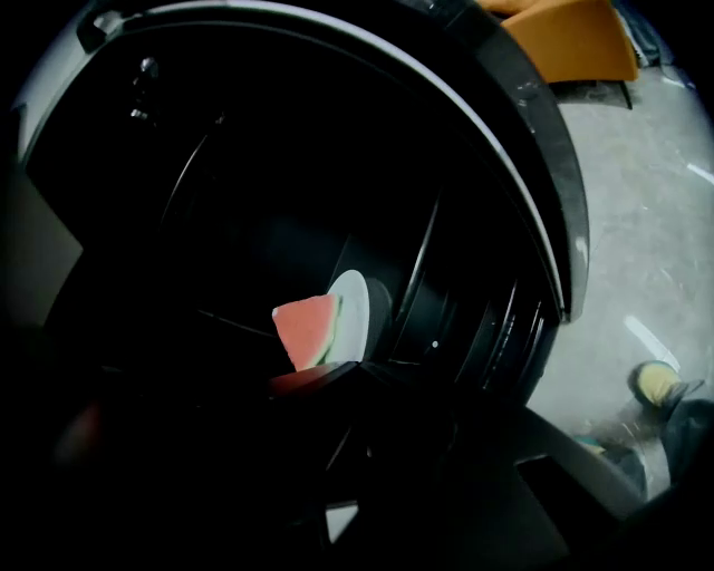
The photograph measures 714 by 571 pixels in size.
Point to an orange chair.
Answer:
[569,39]

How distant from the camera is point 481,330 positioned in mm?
416

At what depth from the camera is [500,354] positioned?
0.446 meters
